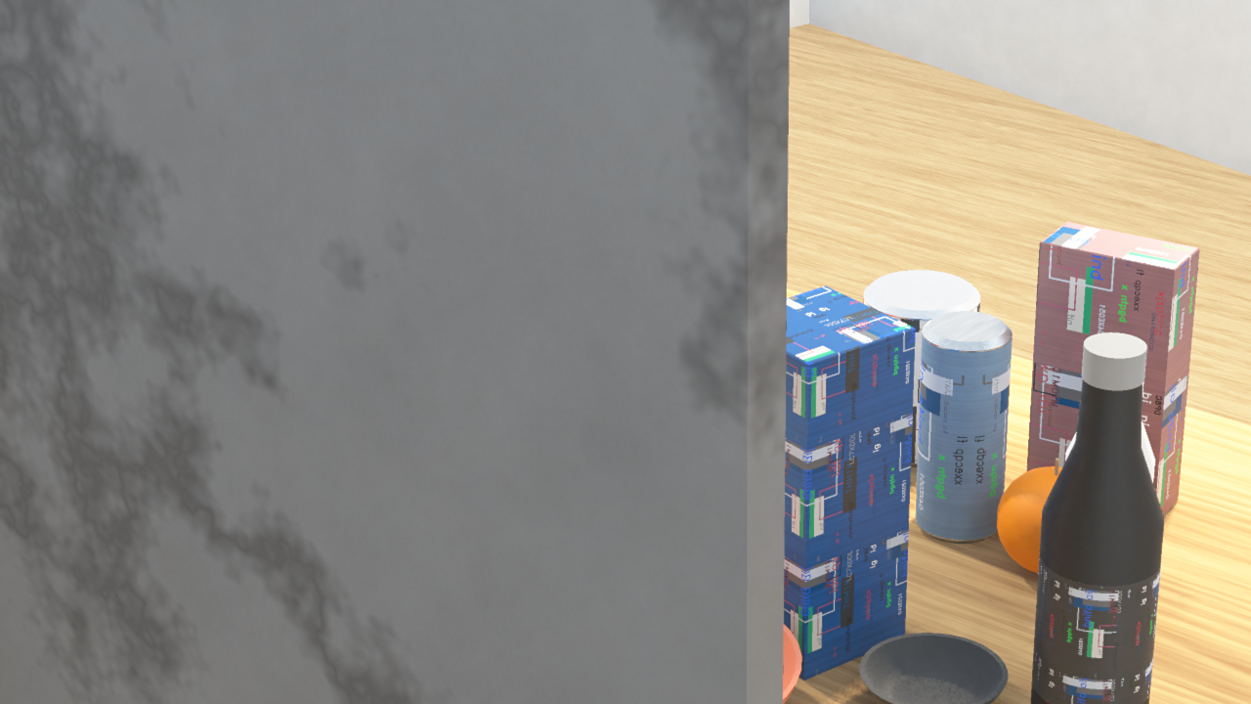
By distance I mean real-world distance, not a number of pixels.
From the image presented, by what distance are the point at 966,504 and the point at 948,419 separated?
0.056 metres

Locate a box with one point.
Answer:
(1120, 300)

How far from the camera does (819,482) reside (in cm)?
127.6

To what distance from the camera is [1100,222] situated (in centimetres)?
400.0

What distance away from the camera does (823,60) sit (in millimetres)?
4829

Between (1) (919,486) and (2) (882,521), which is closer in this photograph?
(2) (882,521)

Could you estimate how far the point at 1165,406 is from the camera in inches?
56.76

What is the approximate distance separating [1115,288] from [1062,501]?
278 millimetres

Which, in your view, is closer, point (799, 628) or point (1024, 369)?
point (799, 628)

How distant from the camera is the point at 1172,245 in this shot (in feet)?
4.710

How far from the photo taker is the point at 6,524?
106.1 centimetres

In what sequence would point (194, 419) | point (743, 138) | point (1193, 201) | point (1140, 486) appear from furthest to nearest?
point (1193, 201)
point (1140, 486)
point (194, 419)
point (743, 138)

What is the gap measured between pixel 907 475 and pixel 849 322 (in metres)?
0.094

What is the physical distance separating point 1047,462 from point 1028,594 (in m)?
0.124

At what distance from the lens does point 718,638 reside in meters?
0.788

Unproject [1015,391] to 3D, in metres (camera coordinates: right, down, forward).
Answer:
(0.267, 0.027, 1.651)

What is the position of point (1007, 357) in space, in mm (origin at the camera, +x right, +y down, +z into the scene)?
(224, 3, 1415)

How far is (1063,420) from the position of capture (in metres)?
1.481
